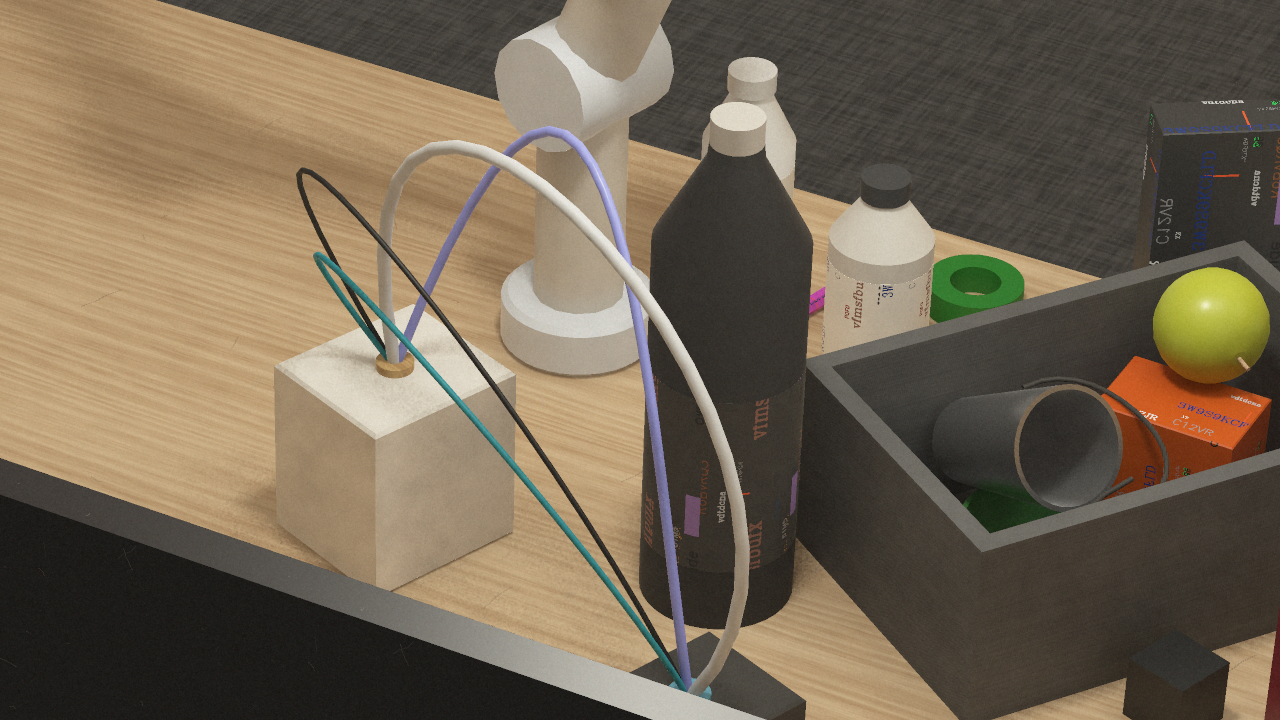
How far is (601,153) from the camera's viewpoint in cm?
272.0

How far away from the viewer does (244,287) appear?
2858mm

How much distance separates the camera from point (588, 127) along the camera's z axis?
2.684m

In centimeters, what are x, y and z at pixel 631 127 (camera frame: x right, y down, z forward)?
(-0.8, -22.2, 438.3)

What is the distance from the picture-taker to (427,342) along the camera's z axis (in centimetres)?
261.2

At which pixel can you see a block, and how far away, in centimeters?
(1176, 681), 249.5 centimeters

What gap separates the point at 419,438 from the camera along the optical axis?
2.560 m

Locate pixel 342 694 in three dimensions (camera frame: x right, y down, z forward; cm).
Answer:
(-11.1, 12.5, 172.0)

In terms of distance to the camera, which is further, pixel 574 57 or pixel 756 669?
pixel 574 57

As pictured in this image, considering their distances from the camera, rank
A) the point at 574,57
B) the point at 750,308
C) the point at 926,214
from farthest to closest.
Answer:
the point at 926,214, the point at 574,57, the point at 750,308

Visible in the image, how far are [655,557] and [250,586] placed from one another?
87.9cm

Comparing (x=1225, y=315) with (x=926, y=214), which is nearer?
(x=1225, y=315)

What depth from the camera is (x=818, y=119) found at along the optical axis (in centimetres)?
440.5

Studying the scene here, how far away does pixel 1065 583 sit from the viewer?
2.495 metres

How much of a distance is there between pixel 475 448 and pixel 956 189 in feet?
5.802

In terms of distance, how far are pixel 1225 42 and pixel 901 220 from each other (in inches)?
74.24

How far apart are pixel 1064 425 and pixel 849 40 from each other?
1951 millimetres

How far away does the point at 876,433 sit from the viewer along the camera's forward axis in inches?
99.97
